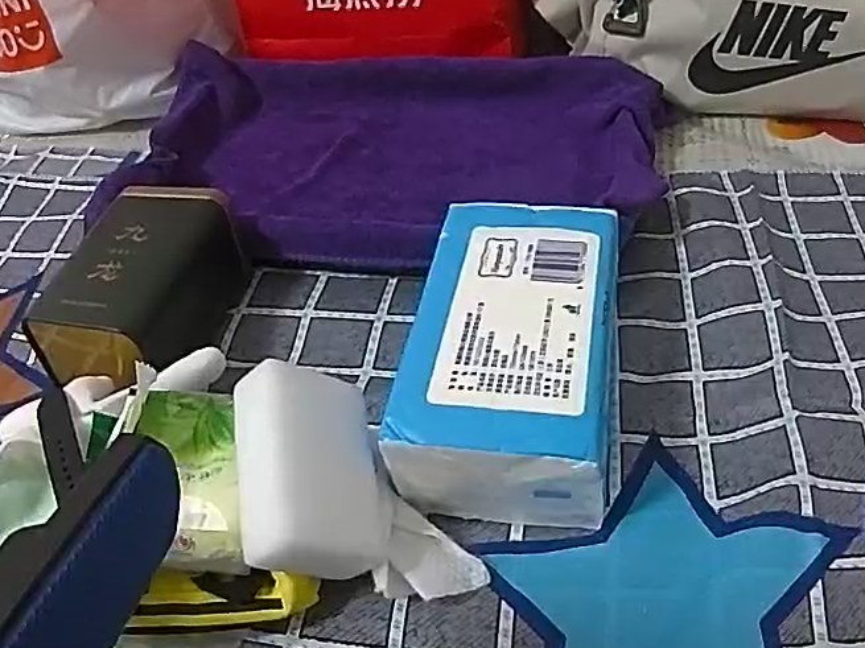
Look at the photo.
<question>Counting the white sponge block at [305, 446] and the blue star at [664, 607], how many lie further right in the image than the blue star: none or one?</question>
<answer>none</answer>
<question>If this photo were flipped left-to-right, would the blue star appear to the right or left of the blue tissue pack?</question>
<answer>left</answer>
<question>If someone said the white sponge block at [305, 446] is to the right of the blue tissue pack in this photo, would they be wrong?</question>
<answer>yes</answer>
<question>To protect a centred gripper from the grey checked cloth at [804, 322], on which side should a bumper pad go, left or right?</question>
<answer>right</answer>
